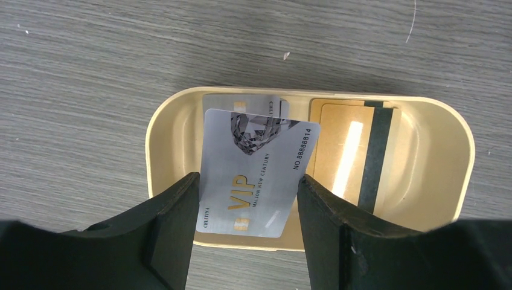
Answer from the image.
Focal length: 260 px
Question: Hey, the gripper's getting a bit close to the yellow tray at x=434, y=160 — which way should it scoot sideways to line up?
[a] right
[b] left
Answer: a

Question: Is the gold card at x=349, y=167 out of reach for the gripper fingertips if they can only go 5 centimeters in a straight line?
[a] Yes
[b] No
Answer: a

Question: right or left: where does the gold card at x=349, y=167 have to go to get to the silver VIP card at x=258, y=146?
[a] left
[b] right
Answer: a

